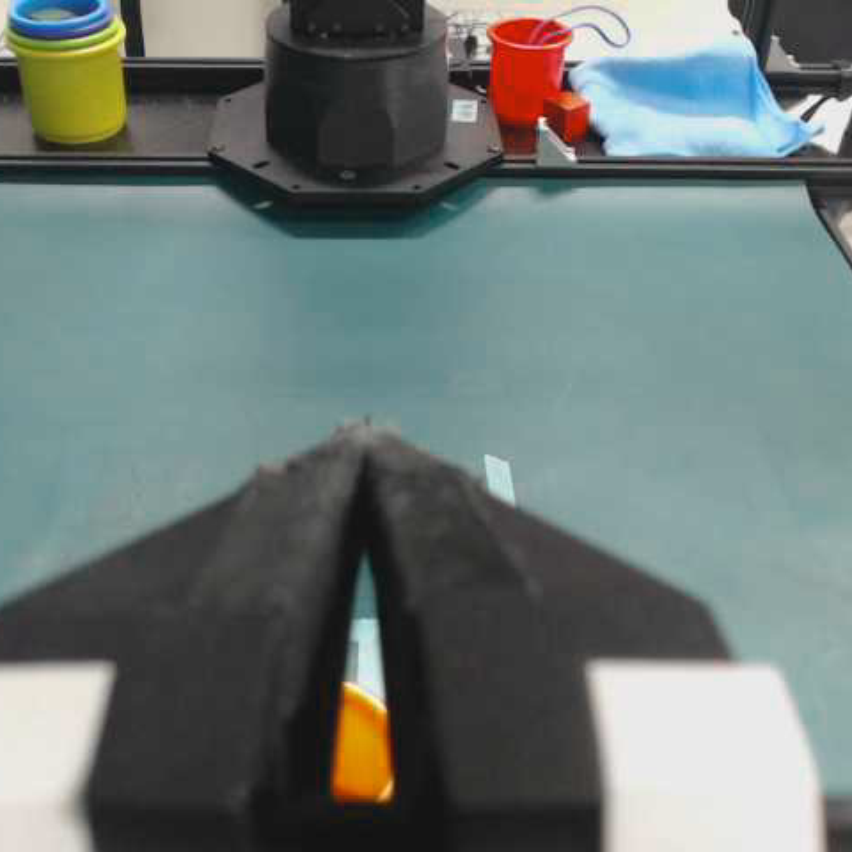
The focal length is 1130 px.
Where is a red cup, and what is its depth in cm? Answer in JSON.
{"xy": [526, 70], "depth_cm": 75.1}
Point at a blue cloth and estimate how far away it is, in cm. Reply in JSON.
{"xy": [684, 98], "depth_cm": 79.4}
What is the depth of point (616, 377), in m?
0.57
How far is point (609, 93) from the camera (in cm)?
78.7
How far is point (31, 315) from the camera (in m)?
0.61
